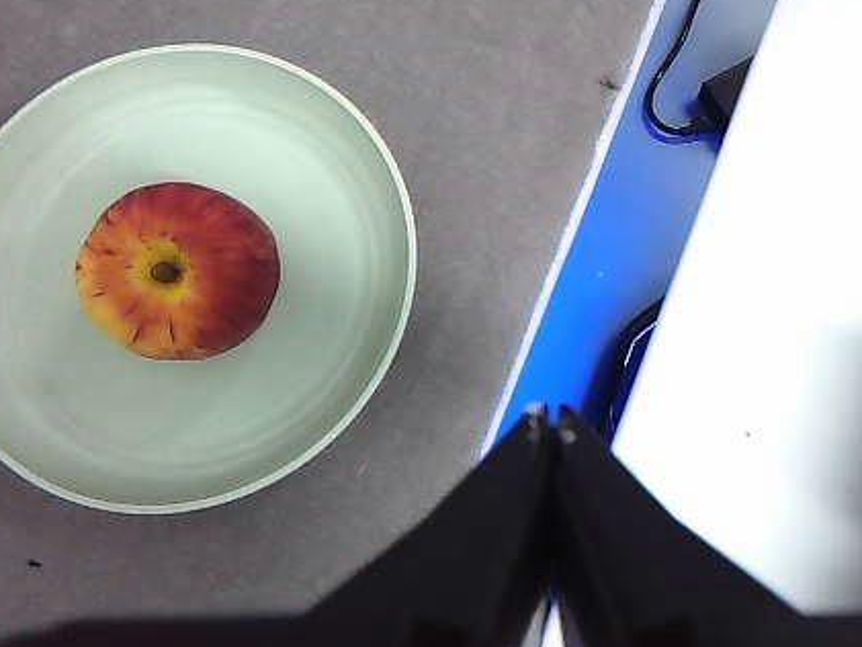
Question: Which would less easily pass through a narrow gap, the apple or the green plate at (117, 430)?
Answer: The green plate

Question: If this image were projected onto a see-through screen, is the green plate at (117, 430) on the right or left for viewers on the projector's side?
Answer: Left

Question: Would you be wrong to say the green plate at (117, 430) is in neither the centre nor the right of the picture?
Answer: No

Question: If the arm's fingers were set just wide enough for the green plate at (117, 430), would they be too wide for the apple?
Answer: Yes

